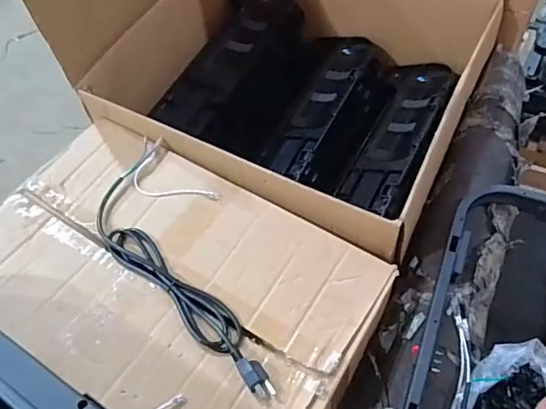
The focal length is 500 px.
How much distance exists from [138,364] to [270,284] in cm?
18.7

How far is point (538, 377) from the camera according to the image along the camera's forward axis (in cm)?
63.3

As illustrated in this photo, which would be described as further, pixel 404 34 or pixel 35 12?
pixel 404 34

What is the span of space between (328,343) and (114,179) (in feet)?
1.291

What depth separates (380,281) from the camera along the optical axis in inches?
24.56

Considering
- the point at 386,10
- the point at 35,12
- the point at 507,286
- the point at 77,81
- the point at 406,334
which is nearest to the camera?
the point at 406,334

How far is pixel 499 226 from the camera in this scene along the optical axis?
716mm

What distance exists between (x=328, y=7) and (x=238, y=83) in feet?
0.974

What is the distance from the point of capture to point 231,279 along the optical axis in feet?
2.151

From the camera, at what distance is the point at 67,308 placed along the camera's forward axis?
2.104ft

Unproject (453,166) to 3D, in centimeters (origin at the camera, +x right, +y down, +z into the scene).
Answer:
(29.3, -6.2, 79.8)

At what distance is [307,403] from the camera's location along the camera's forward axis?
1.795 feet

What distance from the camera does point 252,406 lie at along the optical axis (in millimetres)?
558

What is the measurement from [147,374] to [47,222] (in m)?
0.280

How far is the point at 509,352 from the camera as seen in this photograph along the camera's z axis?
0.621 m

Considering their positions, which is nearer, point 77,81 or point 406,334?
point 406,334

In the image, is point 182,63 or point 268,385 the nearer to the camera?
point 268,385

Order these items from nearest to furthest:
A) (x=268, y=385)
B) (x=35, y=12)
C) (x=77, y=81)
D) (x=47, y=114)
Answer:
(x=268, y=385), (x=35, y=12), (x=77, y=81), (x=47, y=114)

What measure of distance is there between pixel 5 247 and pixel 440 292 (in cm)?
58.6

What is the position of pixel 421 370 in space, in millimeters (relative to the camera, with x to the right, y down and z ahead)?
(174, 194, 575)

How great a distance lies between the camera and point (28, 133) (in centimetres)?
211.6

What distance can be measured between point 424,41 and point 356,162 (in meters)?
0.324

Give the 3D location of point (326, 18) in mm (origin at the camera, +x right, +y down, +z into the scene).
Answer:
(117, -405, 1079)
